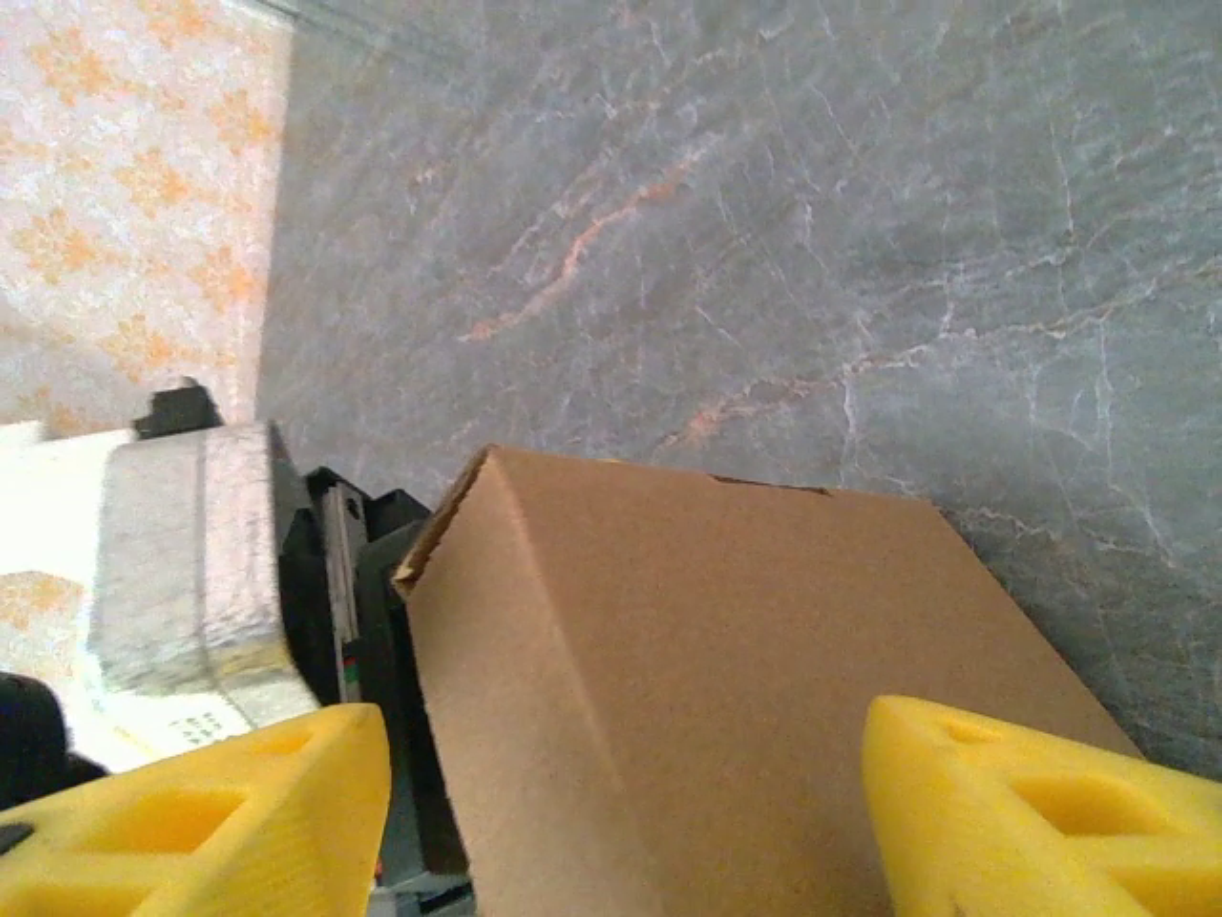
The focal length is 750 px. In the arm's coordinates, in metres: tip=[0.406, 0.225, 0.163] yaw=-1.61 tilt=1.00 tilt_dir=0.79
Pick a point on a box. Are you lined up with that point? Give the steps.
Box: at (655, 648)
Going straight down, the gripper lands at: (635, 730)
Offset right in the picture ≈ -0.004 m
Offset up in the picture ≈ 0.009 m
Picture right, in the arm's axes = (cos(yaw), sin(yaw)) = (cos(-1.61), sin(-1.61)) = (-0.039, -0.999)
Picture up, in the arm's axes = (-sin(yaw), cos(yaw)) = (0.999, -0.039)
Move = offset right × picture right + offset up × picture up = -0.004 × (-0.039, -0.999) + 0.009 × (0.999, -0.039) = (0.009, 0.004) m
Target = tip + move = (0.406, 0.225) + (0.009, 0.004) = (0.415, 0.229) m
Length of the move = √(0.009² + 0.004²) = 0.010 m
Lined up (within 0.02 m)? 0.010 < 0.02, so yes
